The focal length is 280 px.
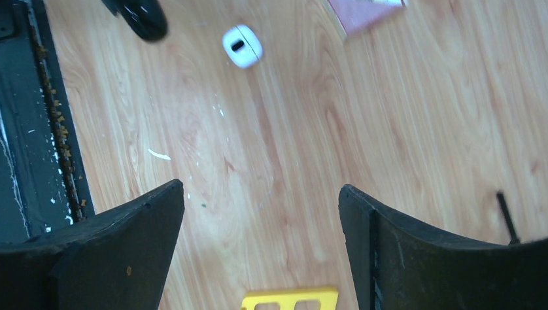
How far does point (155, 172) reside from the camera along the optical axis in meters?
0.396

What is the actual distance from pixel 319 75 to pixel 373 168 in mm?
151

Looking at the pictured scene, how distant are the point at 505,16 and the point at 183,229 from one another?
0.545m

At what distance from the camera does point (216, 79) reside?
0.397 metres

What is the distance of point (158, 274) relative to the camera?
0.117 meters

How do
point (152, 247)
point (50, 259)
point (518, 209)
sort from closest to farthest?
point (50, 259) < point (152, 247) < point (518, 209)

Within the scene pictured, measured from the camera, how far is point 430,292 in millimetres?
64

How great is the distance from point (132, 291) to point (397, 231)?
8.9 centimetres

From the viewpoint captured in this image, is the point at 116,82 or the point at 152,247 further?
the point at 116,82

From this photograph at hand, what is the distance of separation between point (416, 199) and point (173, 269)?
0.356m

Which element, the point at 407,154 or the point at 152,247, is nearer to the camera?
the point at 152,247

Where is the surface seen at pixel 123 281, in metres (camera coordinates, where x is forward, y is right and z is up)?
(0.089, -0.049, -0.041)

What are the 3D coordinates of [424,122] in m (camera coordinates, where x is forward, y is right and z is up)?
(0.393, 0.212, 0.046)

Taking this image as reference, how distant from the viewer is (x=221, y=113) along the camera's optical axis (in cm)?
39.6

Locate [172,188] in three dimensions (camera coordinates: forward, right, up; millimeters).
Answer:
(134, -48, -16)

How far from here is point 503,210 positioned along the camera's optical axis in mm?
385

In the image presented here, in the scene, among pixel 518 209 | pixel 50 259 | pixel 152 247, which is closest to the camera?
pixel 50 259

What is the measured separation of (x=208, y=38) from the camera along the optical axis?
0.398 metres

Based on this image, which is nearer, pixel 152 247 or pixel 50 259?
pixel 50 259

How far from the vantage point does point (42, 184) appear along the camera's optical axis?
396mm

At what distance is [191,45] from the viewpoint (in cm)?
39.8

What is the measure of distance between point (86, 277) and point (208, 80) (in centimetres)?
35.6

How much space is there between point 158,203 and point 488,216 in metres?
0.448
